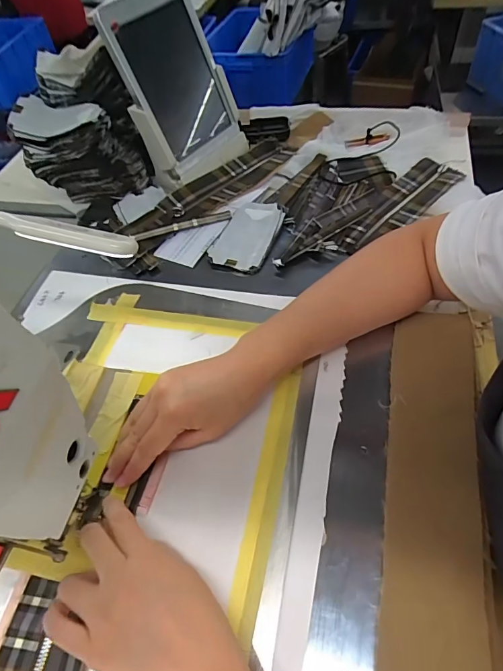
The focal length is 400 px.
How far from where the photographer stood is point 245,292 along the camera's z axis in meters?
0.480

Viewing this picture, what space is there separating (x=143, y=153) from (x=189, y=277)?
0.267m

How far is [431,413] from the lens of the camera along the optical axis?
365 mm

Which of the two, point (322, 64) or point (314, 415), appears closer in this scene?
point (314, 415)

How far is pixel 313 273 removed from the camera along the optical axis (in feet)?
1.659

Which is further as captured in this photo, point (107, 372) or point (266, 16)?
point (266, 16)

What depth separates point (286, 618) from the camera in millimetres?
296

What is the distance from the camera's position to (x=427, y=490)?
32.6cm

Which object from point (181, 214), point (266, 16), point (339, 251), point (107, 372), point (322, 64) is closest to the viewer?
point (107, 372)

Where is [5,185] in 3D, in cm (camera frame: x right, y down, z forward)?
(-44.3, -27.1, 72.8)

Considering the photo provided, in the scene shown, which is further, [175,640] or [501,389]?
[501,389]

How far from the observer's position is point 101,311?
48.1 centimetres

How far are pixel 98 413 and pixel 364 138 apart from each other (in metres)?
0.599

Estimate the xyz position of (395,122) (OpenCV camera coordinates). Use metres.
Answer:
(0.240, -0.357, 0.664)

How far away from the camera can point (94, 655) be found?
0.255m

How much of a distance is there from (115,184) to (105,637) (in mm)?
546

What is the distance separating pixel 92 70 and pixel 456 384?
59.8cm

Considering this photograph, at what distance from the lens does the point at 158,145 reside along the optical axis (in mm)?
560

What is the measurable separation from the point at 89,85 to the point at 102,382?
1.373 feet

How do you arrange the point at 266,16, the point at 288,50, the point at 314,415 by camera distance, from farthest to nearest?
1. the point at 288,50
2. the point at 266,16
3. the point at 314,415

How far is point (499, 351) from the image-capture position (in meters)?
0.431

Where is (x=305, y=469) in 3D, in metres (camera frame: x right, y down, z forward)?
(0.048, 0.119, 0.352)

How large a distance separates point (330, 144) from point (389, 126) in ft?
0.400
